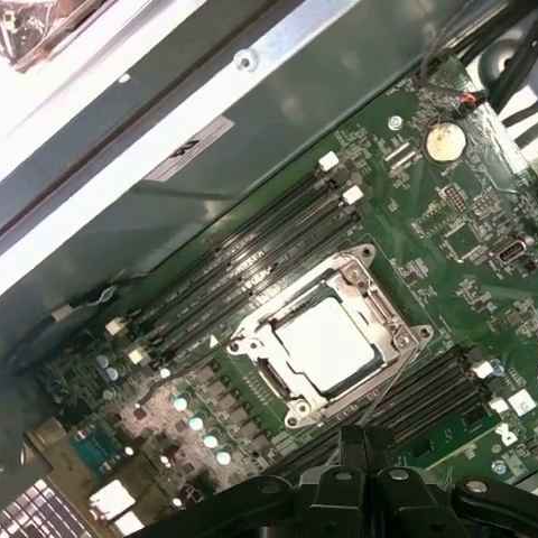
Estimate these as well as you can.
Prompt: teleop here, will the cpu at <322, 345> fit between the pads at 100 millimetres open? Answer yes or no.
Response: yes

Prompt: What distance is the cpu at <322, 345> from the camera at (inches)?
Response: 9.8 inches

